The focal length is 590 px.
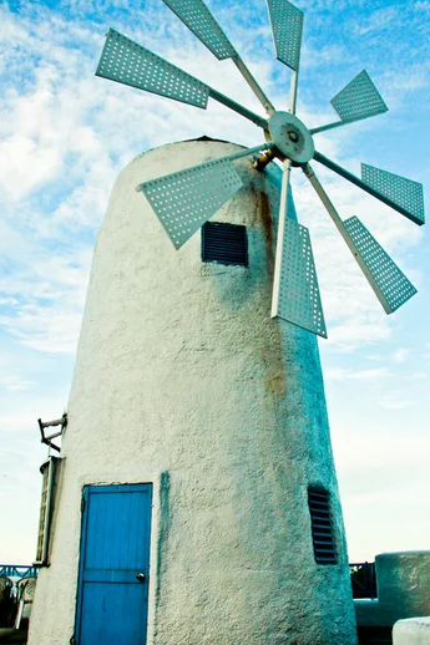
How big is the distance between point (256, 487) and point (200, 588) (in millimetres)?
1166

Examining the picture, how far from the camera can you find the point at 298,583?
6.23 m

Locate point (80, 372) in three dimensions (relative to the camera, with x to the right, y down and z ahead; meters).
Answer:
(-1.78, 0.67, 7.82)

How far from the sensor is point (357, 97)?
10.3 meters

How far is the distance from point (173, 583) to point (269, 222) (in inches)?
187

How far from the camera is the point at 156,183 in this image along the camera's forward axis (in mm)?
6873

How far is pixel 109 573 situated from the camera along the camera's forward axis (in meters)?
6.28

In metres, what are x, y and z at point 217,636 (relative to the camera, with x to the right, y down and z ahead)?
(0.02, 3.06, 5.79)

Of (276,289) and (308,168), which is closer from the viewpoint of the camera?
(276,289)

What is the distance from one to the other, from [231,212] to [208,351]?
83.4 inches

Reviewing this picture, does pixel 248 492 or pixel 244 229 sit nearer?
pixel 248 492

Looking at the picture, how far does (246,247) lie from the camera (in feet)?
25.7

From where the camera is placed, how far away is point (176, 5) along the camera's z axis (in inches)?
343

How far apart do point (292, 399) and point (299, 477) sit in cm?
94

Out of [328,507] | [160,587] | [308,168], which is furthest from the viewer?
[308,168]

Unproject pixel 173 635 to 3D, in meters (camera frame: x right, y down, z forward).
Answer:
(-0.40, 3.05, 5.78)

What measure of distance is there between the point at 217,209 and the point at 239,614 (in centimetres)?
452

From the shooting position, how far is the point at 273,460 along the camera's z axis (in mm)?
6651

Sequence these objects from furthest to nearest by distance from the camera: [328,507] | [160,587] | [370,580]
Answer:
[370,580], [328,507], [160,587]

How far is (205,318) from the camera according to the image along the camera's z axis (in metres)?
7.21

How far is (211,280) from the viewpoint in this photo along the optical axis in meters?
7.46

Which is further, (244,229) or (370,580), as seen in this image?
(370,580)

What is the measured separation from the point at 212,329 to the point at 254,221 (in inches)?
72.2
